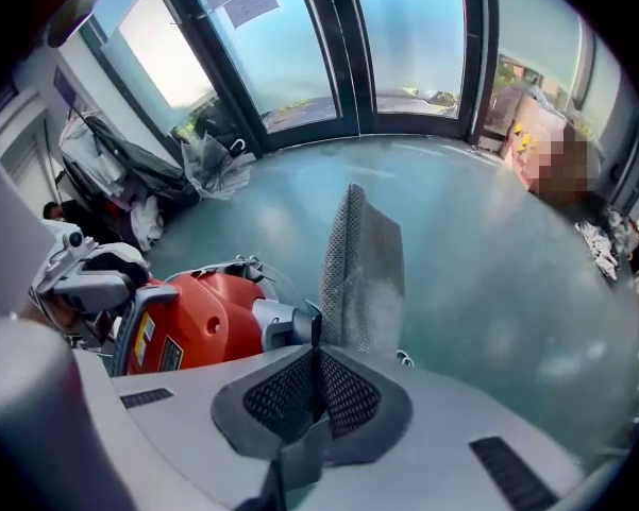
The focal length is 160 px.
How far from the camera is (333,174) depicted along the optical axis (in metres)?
0.82

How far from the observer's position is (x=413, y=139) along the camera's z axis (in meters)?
0.86

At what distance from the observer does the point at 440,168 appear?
0.69 meters

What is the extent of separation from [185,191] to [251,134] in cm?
70.3

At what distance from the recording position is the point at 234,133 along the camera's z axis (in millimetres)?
1136

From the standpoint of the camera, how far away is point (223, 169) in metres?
1.12

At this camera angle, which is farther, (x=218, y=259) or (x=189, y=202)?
(x=189, y=202)

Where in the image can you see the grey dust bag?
(363,263)

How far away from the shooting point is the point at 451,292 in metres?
0.42

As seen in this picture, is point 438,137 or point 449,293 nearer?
point 449,293

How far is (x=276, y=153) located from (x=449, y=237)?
1.27 metres

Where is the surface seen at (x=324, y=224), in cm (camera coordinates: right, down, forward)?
(2.2, -13.0, 66.9)

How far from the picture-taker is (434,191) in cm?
62.2

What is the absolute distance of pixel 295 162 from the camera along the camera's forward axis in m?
0.99

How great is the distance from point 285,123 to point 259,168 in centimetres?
39.0

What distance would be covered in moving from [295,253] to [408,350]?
20.31 inches

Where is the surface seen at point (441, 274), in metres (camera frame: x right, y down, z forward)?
(0.406, 0.059, 0.457)

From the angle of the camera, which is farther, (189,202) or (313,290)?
(189,202)
